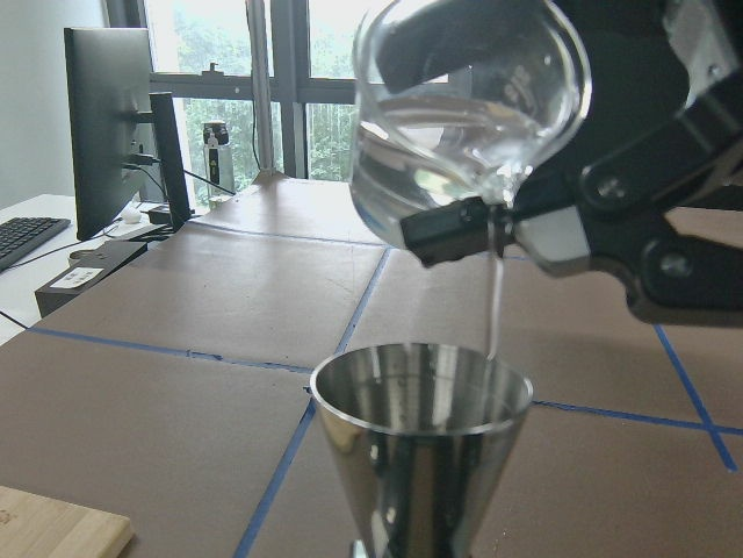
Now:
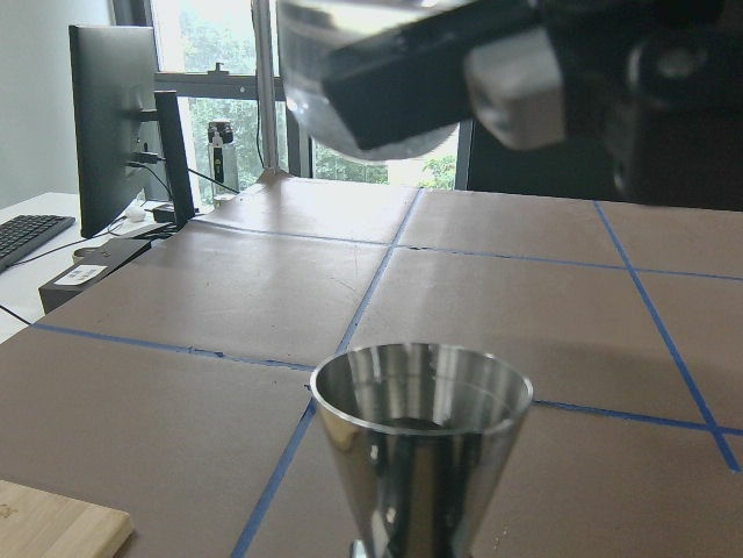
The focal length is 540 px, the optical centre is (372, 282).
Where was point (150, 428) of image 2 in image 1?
[149, 432]
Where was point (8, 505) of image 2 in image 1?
[8, 510]
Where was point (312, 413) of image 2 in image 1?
[312, 414]
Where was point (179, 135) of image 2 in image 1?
[175, 136]
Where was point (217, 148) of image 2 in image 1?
[213, 149]
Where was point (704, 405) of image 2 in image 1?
[700, 404]
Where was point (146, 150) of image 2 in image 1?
[142, 152]
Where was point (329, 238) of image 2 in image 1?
[326, 240]
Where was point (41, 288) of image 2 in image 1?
[37, 292]
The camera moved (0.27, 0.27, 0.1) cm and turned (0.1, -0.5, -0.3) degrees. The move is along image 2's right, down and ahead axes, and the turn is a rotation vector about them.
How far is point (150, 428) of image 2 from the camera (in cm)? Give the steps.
In image 1: (149, 432)
Lens distortion: small
Without the rotation = (149, 432) rotated by (-0.1, 0.5, 0.3) degrees = (154, 431)
Shift in x = 154 - 150 = 4 px, too small to triangulate
Depth by eye: about 52.2 cm
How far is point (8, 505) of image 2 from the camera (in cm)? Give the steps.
In image 1: (8, 510)
Lens distortion: small
Without the rotation = (8, 510) rotated by (-0.1, 0.5, 0.3) degrees = (13, 508)
Shift in x = 13 - 8 = 5 px, too small to triangulate
Depth by eye: about 41.1 cm
